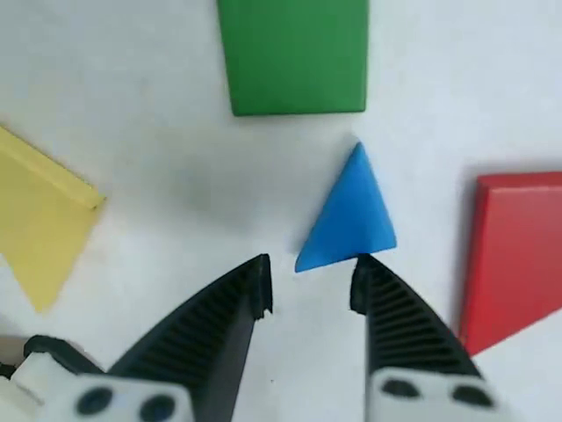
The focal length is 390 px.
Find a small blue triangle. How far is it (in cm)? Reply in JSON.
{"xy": [354, 224], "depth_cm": 12.5}
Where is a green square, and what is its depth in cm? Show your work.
Position in the image: (295, 53)
Opposite edges: (226, 58), (366, 58)
Size in the image = 366 - 226 = 140 px
Actual size ≈ 3.7 cm
Distance from the camera = focal length · actual size / size in the image = 390 · 3.7 / 140 = 10.3 cm
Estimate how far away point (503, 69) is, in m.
0.10
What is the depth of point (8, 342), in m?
0.19
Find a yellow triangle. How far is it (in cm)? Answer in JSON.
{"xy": [49, 208], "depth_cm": 13.9}
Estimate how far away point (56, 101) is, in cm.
12.2
